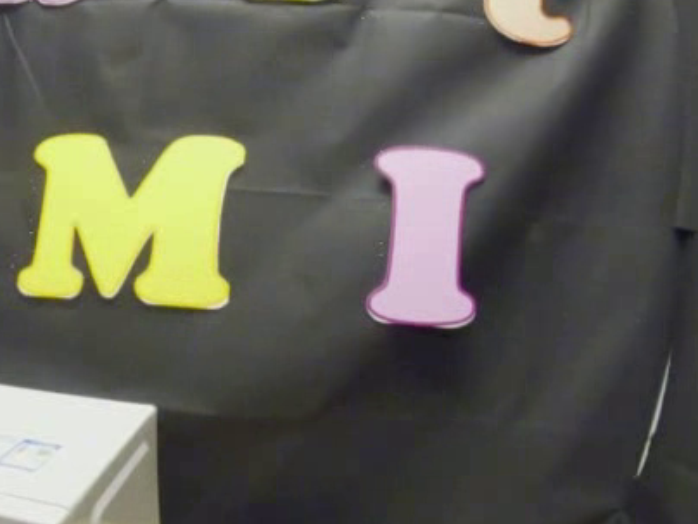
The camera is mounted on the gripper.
the camera and the point at (80, 364) more than 36 cm apart? Return a boolean.
true

Check: the point at (140, 199) nearer than 47 cm to camera? Return a boolean.
false

Depth reading at the point at (306, 350)?
about 82.0 cm

camera to the point at (289, 364) distance pls
about 81.6 cm

Is the camera more than 43 cm away from the point at (144, 395)? Return a boolean.
true

How far away from the viewer does the point at (384, 14) sit?
about 85.5 cm

